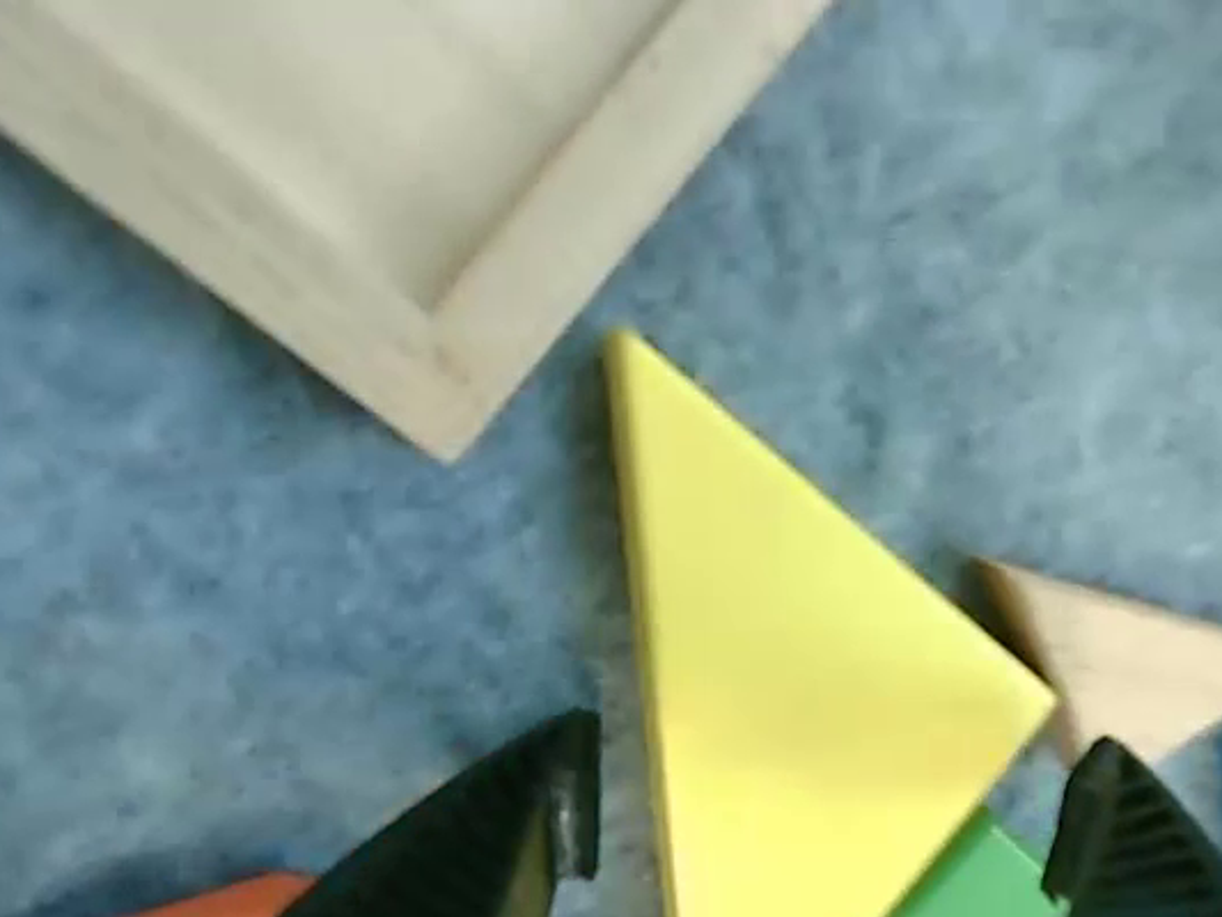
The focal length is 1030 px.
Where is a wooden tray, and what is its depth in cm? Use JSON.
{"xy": [406, 182], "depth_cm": 9.5}
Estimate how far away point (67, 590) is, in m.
0.098
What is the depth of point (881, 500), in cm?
11.9
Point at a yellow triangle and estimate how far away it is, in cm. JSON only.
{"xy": [835, 716], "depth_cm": 11.5}
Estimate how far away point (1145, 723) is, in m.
0.127
